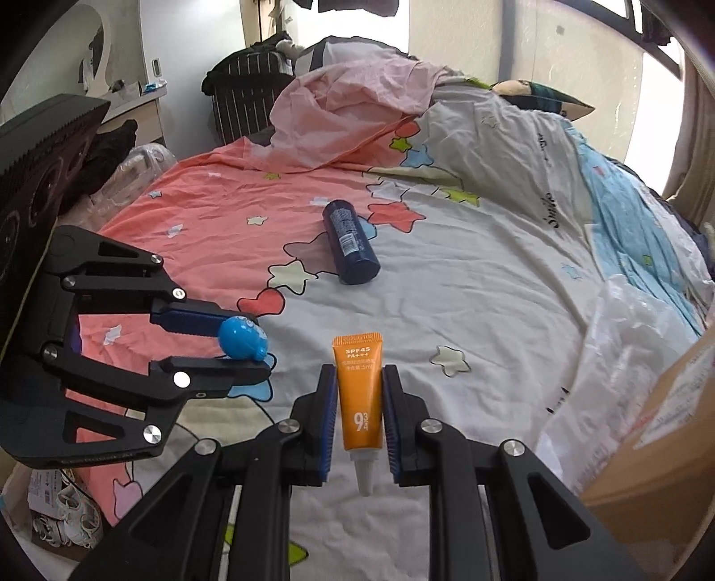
### Say whether point (349, 324) sits closer to the lens than the orange sunscreen tube at (359, 396) does. Yes or no?
No.

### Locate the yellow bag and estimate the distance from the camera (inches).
I can't find the yellow bag in this picture.

### Find a dark suitcase. Give the pixel, then the depth in inches.
(250, 98), 27.5 inches

